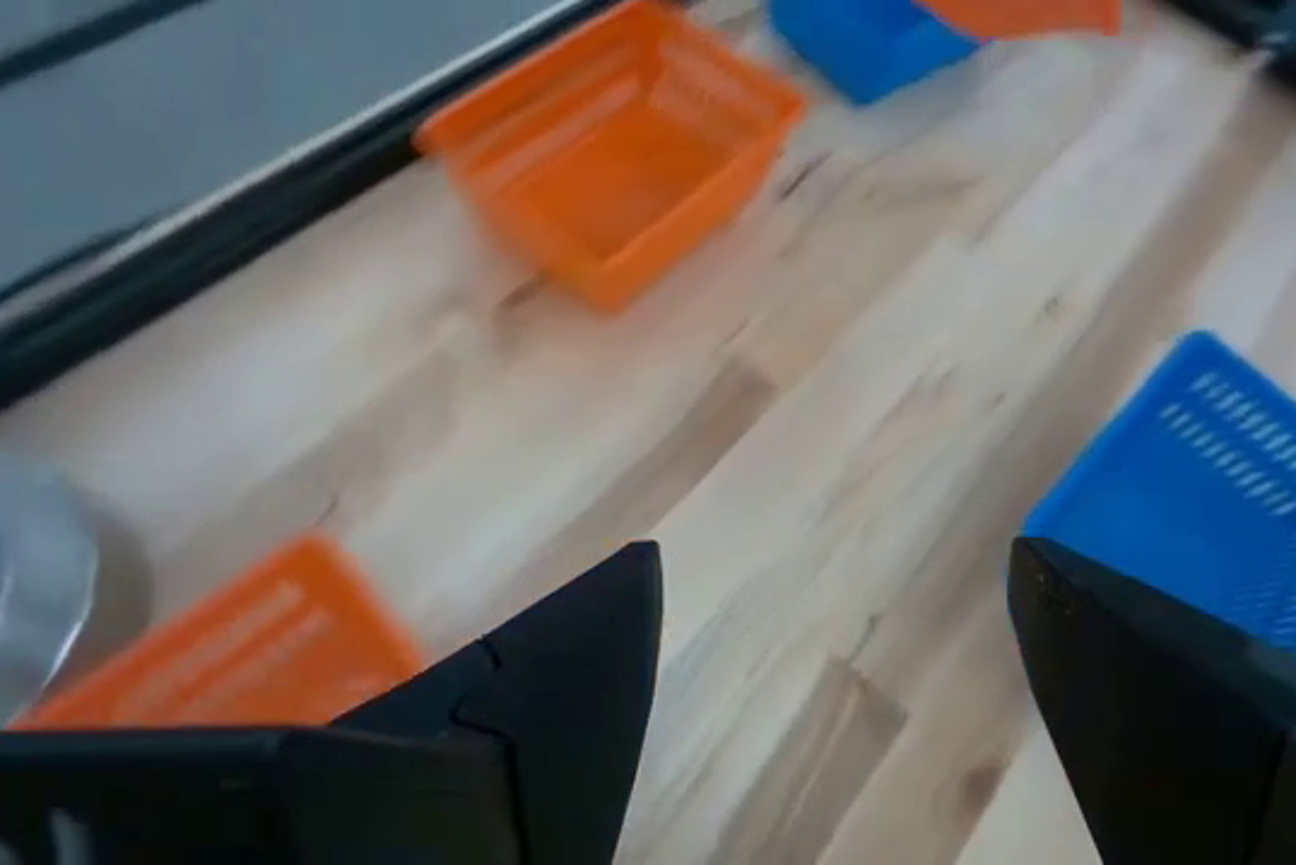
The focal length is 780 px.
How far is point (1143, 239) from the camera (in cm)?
46.8
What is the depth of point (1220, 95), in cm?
54.8
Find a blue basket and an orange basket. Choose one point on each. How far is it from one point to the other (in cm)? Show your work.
Blue basket: pixel (870, 42), depth ≈ 43.9 cm
Orange basket: pixel (608, 145), depth ≈ 41.3 cm
Offset across the image ≈ 15.9 cm
Depth offset = 43.9 - 41.3 = 2.6 cm
Straight-line distance = √(offset across the image² + depth offset²) = √(15.9² + 2.6²) = 16.1 cm
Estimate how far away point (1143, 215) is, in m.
0.478
